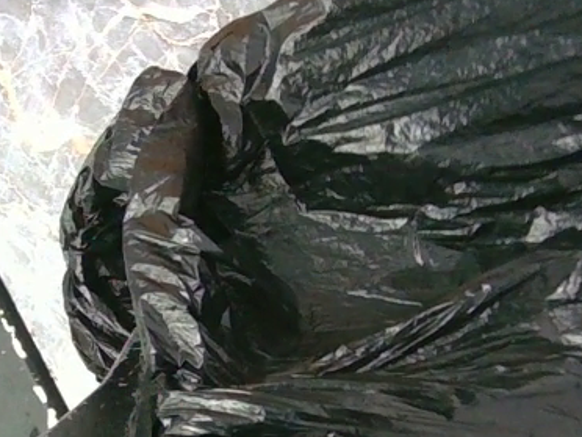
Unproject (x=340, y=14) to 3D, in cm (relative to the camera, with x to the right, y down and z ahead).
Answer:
(1.1, -5.0, 17.7)

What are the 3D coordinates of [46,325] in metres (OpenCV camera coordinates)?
(-0.096, 0.041, 0.251)

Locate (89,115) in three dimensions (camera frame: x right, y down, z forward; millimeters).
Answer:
(-77, -40, 254)

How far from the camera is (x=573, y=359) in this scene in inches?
5.56

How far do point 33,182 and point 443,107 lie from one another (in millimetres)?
164

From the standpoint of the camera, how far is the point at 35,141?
262 mm

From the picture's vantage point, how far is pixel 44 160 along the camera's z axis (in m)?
0.260

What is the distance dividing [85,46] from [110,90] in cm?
2.3

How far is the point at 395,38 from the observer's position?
0.178m

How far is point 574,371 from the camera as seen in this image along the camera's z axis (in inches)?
5.55

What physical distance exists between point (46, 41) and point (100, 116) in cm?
4.4

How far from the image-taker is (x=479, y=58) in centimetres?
17.5

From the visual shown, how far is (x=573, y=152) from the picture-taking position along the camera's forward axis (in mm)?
174

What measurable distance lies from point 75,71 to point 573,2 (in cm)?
17.0

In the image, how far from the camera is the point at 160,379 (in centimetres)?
10.6

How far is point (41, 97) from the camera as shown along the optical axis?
263 mm
